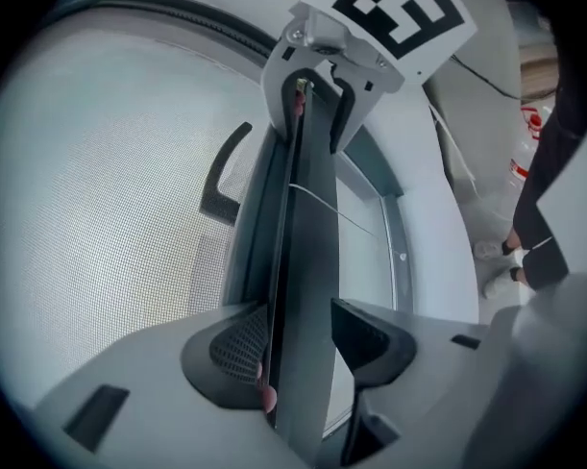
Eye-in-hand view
Operator: Estimate the distance between the camera and the bar at 312,231. I need it in meters. Use a full sentence.
Robot: The z-distance from the camera to the bar at 312,231 is 0.131 meters.
Operator: How far do you reckon the point at 428,261 is from the point at 251,236, in meters? Use a full sentence.
Robot: Measured point to point, the point at 428,261 and the point at 251,236 are 0.801 meters apart.
Operator: Can you tell me which is farther away, the point at 251,236 or the point at 278,115? Use a full sentence.
Robot: From the camera's viewpoint, the farther of the point at 251,236 and the point at 278,115 is the point at 278,115.
